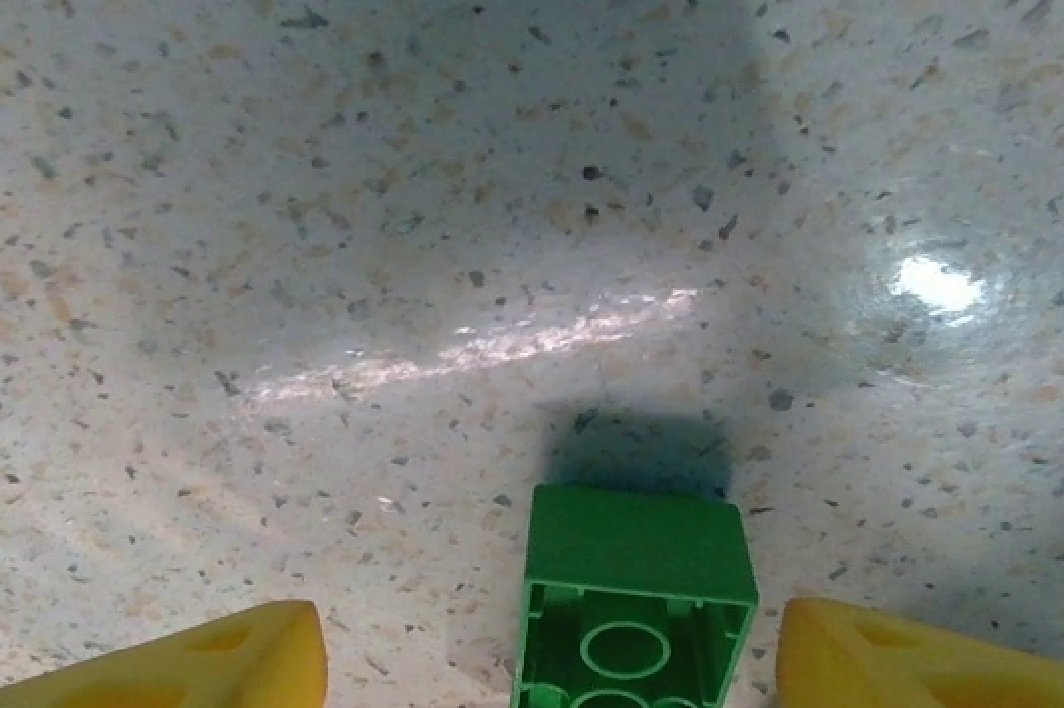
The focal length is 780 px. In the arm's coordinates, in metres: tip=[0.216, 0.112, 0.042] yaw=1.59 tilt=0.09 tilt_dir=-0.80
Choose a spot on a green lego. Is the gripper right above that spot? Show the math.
Green lego: pixel (640, 590)
Where the gripper would land: (556, 546)
Gap right in the image: about 0.011 m
Gap up in the image: about -0.003 m
Image right, in the arm's axes = (cos(yaw), sin(yaw)) = (cos(1.59), sin(1.59)) = (-0.019, 1.000)
Image up, in the arm's axes = (-sin(yaw), cos(yaw)) = (-1.000, -0.019)
Move = gap right * image right + gap up * image up = 0.011 * (-0.019, 1.000) + (-0.003) * (-1.000, -0.019) = (0.003, 0.011) m
Goal = tip + move = (0.216, 0.112) + (0.003, 0.011) = (0.219, 0.123) m
Distance to move = sqrt(0.003^2 + 0.011^2) = 0.011 m
Lined up (within 0.02 m)? 0.011 < 0.02, so yes
